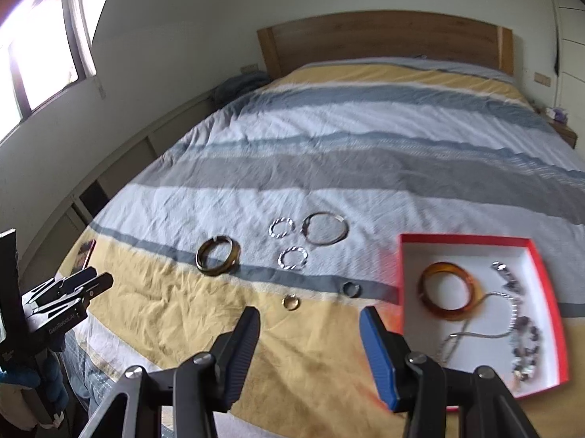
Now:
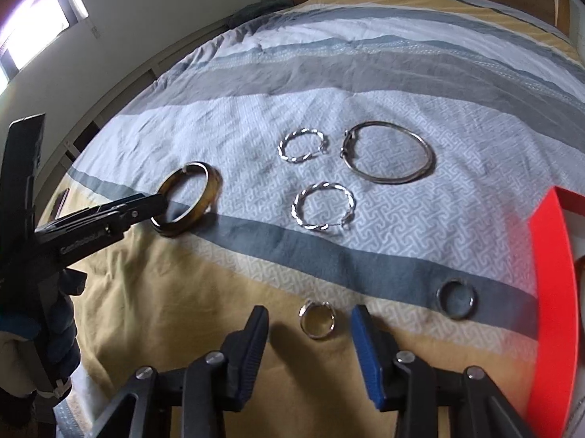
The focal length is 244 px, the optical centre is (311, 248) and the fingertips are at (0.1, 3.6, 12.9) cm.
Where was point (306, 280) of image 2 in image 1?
[285, 288]
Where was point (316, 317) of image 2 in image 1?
[289, 301]
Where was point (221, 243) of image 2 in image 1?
[243, 278]
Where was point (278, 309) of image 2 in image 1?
[273, 301]
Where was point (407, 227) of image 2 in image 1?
[329, 263]
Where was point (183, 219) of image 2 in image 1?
[219, 266]
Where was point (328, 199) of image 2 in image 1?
[295, 255]
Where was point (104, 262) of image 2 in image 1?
[159, 292]
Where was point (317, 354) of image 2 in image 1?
[291, 315]
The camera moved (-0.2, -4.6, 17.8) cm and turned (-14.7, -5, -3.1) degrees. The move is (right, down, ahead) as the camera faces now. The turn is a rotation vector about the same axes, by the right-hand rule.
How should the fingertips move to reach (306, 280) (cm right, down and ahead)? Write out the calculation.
In image 1: (285, 288)
Lens distortion: small
Without the rotation = (285, 288) rotated by (14.7, 5, 3.1) degrees = (306, 224)
Parallax in y = 224 - 280 = -56 px
Pixels from centre = 224 - 248 = -24 px
Depth = (focal length · move down - pixels from centre · move ahead) / parallax = (244 · (-4.6) - (-24) · 17.8) / (-56) = (-1122.4 - (-427.2)) / (-56) = -695.2 / (-56) = 12.4 cm
Right of the camera = (x - centre x) · depth / focal length = (306 - 311) · 12.4 / 244 = -0.3 cm
Down from the camera = (y - centre y) · depth / focal length = (280 - 248) · 12.4 / 244 = 1.6 cm
From the fingertips = (right, down, depth) - fingertips = (-0.3, 1.6, 12.4) - (0.1, 3.6, 12.9) = (-0.4, -2.0, -0.5) cm
Is that point where the fingertips would close? no
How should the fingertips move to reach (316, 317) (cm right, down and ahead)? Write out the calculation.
In image 1: (289, 301)
Lens distortion: small
Without the rotation = (289, 301) rotated by (14.7, 5, 3.1) degrees = (310, 237)
Parallax in y = 237 - 317 = -80 px
Pixels from centre = 237 - 248 = -11 px
Depth = (focal length · move down - pixels from centre · move ahead) / parallax = (244 · (-4.6) - (-11) · 17.8) / (-80) = (-1122.4 - (-195.8)) / (-80) = -926.6 / (-80) = 11.6 cm
Right of the camera = (x - centre x) · depth / focal length = (316 - 311) · 11.6 / 244 = 0.2 cm
Down from the camera = (y - centre y) · depth / focal length = (317 - 248) · 11.6 / 244 = 3.3 cm
From the fingertips = (right, down, depth) - fingertips = (0.2, 3.3, 11.6) - (0.1, 3.6, 12.9) = (0.1, -0.3, -1.3) cm
Is that point where the fingertips would close? yes
